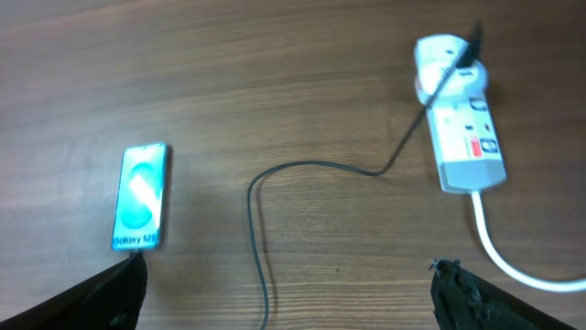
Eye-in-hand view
If you stretched a string from the surface at x=142, y=244 straight to the surface at x=112, y=244, how long would it be? No need to be exact. Reply in plain English.

From the surface at x=142, y=244 to the surface at x=112, y=244 it is 46 millimeters.

how far away is the white socket from the camera in this shot
No need to be exact. Reply in plain English.

In camera coordinates, the white socket has a depth of 348 millimeters.

